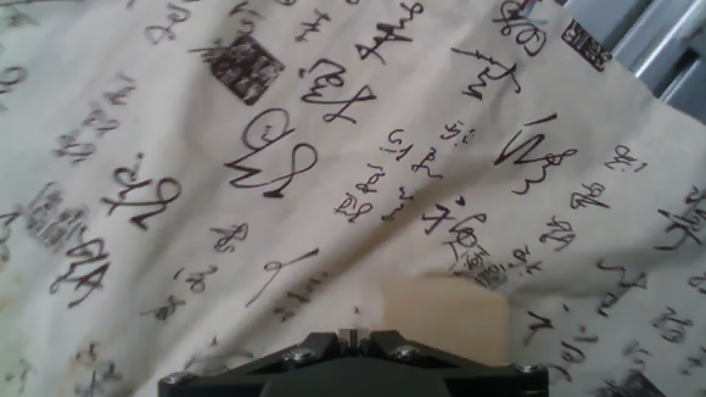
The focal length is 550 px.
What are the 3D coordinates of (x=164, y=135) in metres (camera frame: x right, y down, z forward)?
(-0.102, -0.034, 0.300)

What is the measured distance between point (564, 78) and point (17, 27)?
0.977 feet

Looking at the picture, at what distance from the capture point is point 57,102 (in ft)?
0.976

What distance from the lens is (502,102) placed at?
303 millimetres

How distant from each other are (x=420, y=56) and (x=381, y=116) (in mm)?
39

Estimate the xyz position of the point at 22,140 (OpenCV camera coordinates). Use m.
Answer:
(-0.176, -0.031, 0.298)

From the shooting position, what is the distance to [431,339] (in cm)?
25.1

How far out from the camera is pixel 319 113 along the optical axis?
0.303 metres

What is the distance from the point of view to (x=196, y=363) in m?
0.303

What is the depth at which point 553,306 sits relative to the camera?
310 mm

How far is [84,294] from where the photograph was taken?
11.84 inches

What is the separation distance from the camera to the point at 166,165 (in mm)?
301

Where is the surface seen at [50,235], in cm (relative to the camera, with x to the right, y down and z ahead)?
(-16.2, 2.0, 30.0)

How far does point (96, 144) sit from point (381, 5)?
172 millimetres

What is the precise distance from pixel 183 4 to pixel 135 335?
0.592 ft

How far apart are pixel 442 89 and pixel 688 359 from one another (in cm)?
20.9

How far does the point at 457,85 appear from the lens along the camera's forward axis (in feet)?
0.988

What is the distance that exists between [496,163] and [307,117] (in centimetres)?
10.8
